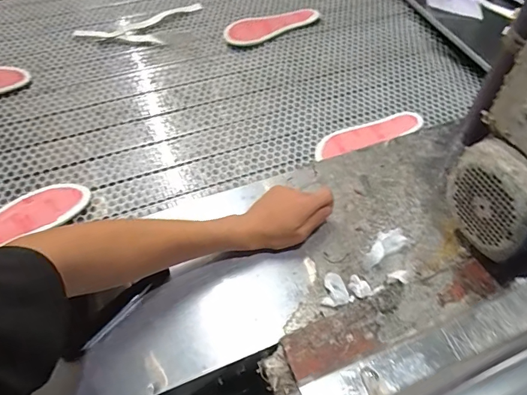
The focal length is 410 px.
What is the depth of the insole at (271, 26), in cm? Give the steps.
Opposite edges: (223, 34), (320, 18)
Real span ~ 22.2 cm
Span in pixels = sqrt((320 - 223)**2 + (34 - 18)**2) = 98 px
Distance = focal length * real span / span in pixels = 410 * 22.2 / 98 = 92.9 cm
